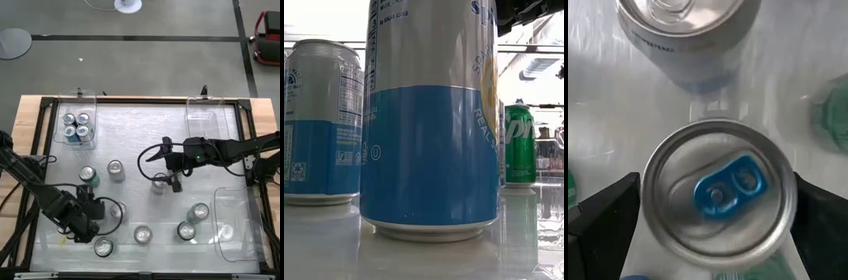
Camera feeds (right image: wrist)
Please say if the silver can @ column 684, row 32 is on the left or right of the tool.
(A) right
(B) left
(B) left
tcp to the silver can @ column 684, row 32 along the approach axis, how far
0.013 meters
